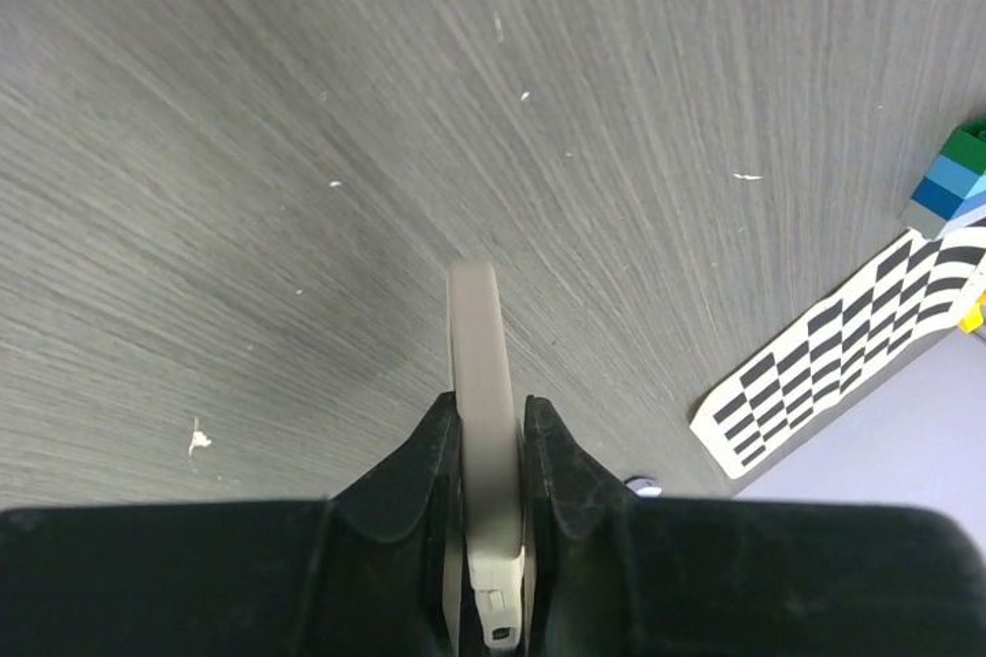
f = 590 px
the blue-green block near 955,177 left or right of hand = right
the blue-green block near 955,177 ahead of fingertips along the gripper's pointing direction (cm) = 26
